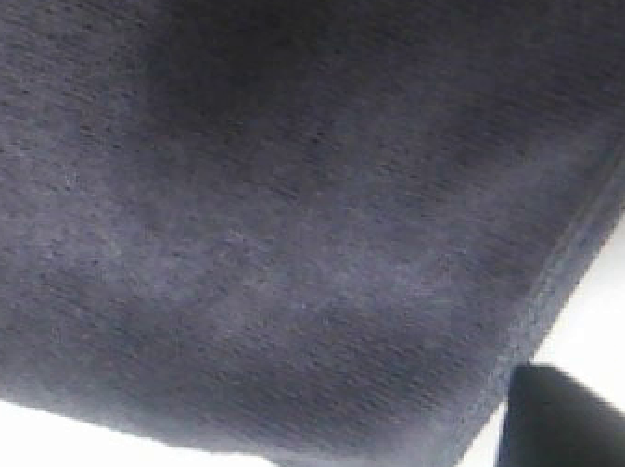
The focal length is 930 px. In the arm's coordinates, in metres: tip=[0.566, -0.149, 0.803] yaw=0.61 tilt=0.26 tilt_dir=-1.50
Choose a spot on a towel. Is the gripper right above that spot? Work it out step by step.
Towel: pixel (193, 113)
Where the gripper would land: (266, 196)
Gap right in the picture ≈ -0.014 m
Gap up in the picture ≈ 0.016 m
Picture right, in the arm's axes = (cos(yaw), sin(yaw)) = (cos(0.61), sin(0.61)) = (0.820, 0.573)
Picture up, in the arm's axes = (-sin(yaw), cos(yaw)) = (-0.573, 0.820)
Move = gap right × picture right + gap up × picture up = -0.014 × (0.820, 0.573) + 0.016 × (-0.573, 0.820) = (-0.021, 0.005) m
Target = tip + move = (0.566, -0.149) + (-0.021, 0.005) = (0.545, -0.144) m
Distance to move = √((-0.021)² + 0.005²) = 0.022 m
Lined up (within 0.02 m)? 0.022 ≥ 0.02, so no
